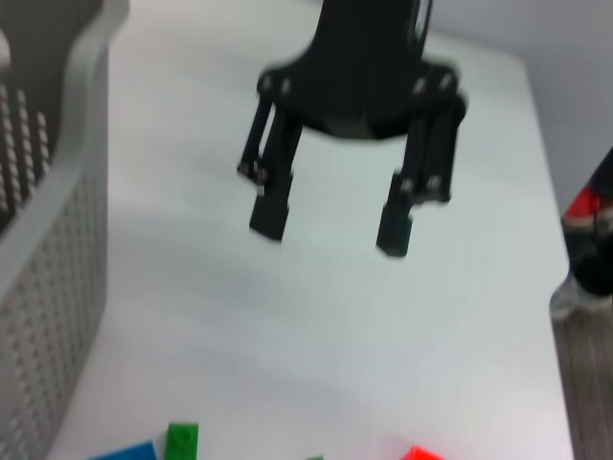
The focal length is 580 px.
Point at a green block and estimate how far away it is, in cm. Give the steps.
Pixel: (182, 436)
Opposite edges: (167, 441), (197, 441)
Span in the image = 197 - 167 = 30 px
True span ~ 1.5 cm
Distance = focal length * true span / span in the image = 580 * 1.5 / 30 = 29.0 cm
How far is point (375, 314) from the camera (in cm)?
38.6
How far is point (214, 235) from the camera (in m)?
0.405
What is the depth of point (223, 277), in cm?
38.1
